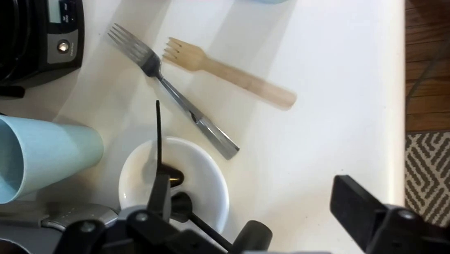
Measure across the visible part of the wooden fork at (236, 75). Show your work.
Real size: about 15.4 cm
Edge pixels: (166, 48), (296, 98)
Size in the image = sqrt((296 - 166)^2 + (98 - 48)^2) = 139 px
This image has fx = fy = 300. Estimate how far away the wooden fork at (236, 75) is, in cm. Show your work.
Distance = focal length * real size / size in the image = 300 * 15.4 / 139 = 33.2 cm
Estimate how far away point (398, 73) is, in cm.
26.4
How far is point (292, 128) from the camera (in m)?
0.30
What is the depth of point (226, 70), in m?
0.32
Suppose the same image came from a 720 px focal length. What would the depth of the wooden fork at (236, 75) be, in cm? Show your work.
Distance = focal length * real size / size in the image = 720 * 15.4 / 139 = 79.8 cm
